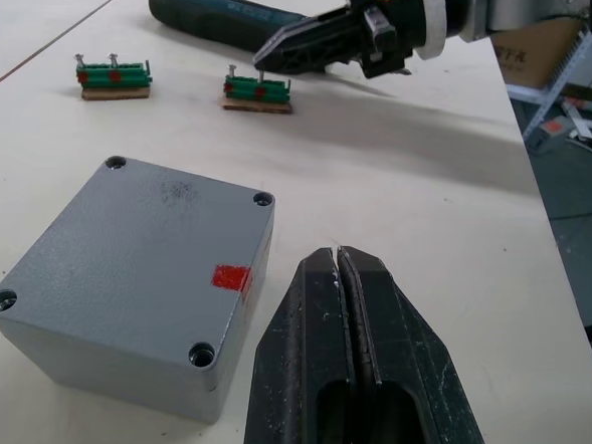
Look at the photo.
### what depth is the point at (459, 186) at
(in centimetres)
26.1

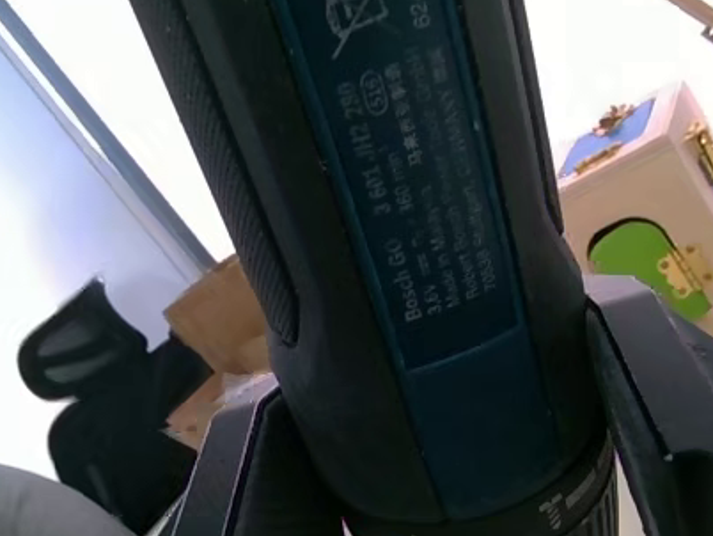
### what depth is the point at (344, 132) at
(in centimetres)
5.9

